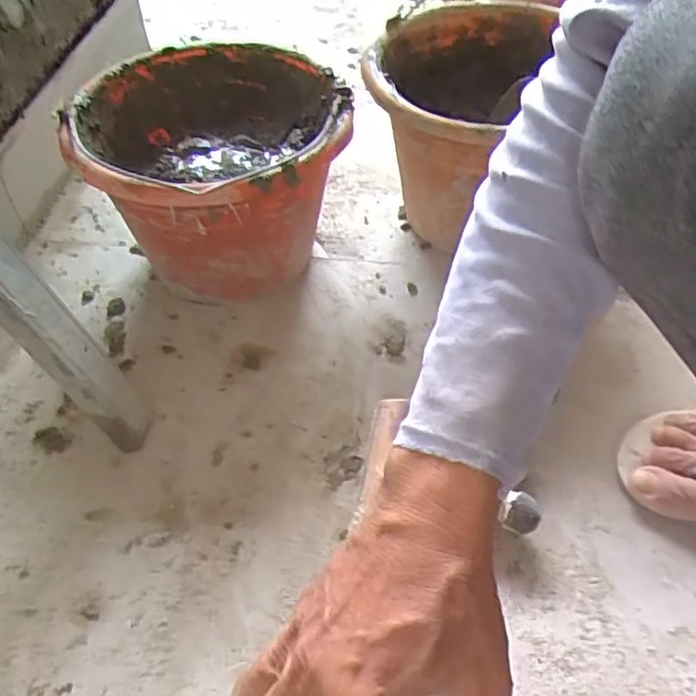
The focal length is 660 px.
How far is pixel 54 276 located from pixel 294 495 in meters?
0.328

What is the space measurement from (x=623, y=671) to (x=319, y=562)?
201 millimetres

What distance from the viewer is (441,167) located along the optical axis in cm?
55.4

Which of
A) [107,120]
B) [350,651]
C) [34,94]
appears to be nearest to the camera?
[350,651]

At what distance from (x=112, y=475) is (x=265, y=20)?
0.679 metres

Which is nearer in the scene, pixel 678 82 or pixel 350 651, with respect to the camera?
pixel 678 82

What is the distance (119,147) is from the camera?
1.931 ft

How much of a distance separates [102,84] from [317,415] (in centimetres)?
33.4

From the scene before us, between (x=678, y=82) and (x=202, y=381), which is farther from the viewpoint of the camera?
(x=202, y=381)

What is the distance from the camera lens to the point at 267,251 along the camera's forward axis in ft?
1.853

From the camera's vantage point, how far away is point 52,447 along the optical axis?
50.9 centimetres

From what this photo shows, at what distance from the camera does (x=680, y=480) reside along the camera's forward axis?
469mm

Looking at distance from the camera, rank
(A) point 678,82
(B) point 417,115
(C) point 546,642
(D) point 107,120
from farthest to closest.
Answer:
(D) point 107,120
(B) point 417,115
(C) point 546,642
(A) point 678,82

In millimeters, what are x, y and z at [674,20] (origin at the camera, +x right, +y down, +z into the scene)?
(93, -93, 189)

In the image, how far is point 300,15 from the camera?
0.927 meters

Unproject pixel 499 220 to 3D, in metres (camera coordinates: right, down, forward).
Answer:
(0.067, -0.056, 0.292)

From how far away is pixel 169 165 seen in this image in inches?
22.57

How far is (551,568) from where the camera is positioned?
0.452 metres

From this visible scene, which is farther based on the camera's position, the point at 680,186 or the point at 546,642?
the point at 546,642

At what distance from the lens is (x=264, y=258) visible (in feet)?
1.876

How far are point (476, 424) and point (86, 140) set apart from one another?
433mm

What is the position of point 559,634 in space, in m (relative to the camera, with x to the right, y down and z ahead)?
(0.135, 0.183, 0.424)

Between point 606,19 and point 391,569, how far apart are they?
232 mm
